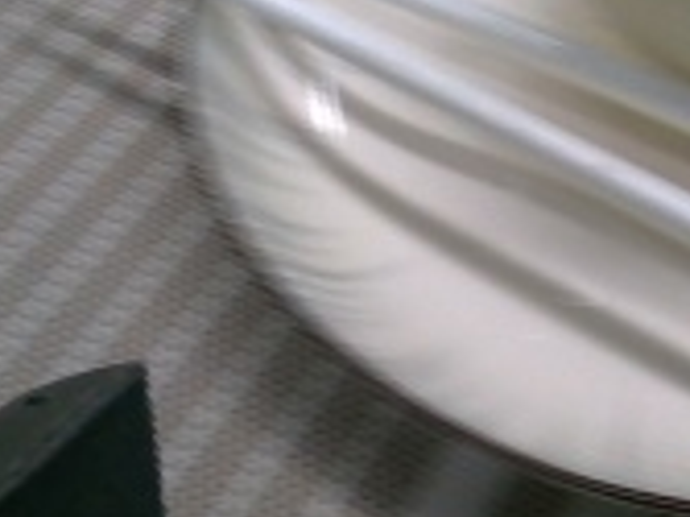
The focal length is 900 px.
The distance of the surface at (518, 444) from the surface at (654, 270) is about 53 millimeters.
Of the surface at (340, 332) and the surface at (638, 241), the one with the larger depth is the surface at (638, 241).
The surface at (654, 270) sits 153 millimeters from the camera.
distance from the surface at (638, 241) to the surface at (51, 316) is roughly 105 millimeters
The direct distance between the surface at (340, 332) and the surface at (59, 349) works out to 61 millimeters.
The depth of the surface at (51, 316) is 168 millimeters.
The extra depth of the surface at (59, 349) over the surface at (518, 444) is 48 millimeters.
The estimated depth of the surface at (233, 324) from the camera is 163 millimeters.
